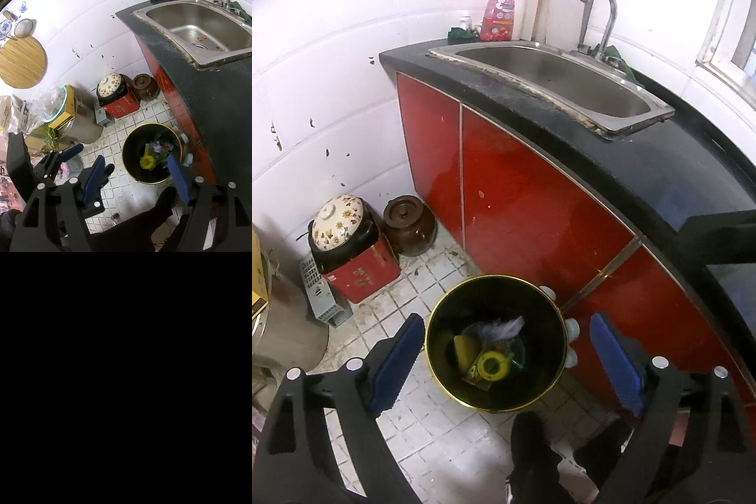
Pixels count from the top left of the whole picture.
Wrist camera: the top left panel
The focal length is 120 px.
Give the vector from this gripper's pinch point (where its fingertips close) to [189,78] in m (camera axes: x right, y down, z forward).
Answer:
(0.099, -0.125, 0.050)

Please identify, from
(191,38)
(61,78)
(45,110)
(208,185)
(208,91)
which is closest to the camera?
(208,185)

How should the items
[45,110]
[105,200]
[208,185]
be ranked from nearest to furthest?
[208,185] → [45,110] → [105,200]

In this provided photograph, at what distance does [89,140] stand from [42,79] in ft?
2.398

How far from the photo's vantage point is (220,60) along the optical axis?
0.152m

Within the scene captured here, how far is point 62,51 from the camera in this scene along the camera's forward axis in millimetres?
616

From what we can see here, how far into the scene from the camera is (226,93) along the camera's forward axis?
0.141 metres

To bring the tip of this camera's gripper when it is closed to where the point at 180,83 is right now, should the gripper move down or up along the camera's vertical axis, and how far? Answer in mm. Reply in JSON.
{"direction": "up", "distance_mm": 113}

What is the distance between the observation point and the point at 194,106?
16.2 cm

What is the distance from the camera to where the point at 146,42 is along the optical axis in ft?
0.833

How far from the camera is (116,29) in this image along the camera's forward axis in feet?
1.924

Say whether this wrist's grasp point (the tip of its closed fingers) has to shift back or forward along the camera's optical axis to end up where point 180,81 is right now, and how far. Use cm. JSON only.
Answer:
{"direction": "forward", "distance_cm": 5.6}

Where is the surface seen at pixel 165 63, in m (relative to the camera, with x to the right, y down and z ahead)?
(0.078, -0.127, 0.208)

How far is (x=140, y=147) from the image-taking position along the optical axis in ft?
2.030

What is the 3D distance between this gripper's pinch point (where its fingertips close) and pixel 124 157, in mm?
360

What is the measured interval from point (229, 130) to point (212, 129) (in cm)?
3.1

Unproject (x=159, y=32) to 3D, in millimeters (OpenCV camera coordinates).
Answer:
(84, -262, 246)

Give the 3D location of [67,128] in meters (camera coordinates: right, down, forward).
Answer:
(-0.459, 0.016, 0.855)

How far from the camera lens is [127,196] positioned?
877 millimetres

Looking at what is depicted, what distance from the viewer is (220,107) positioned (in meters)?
0.142

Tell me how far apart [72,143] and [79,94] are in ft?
1.927

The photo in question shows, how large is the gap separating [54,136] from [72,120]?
8.16 inches

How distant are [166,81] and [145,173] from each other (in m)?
0.430

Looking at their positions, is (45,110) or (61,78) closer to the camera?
(45,110)

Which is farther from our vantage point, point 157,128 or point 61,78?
point 61,78

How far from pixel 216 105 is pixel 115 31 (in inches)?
30.38

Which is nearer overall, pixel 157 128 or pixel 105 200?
pixel 157 128
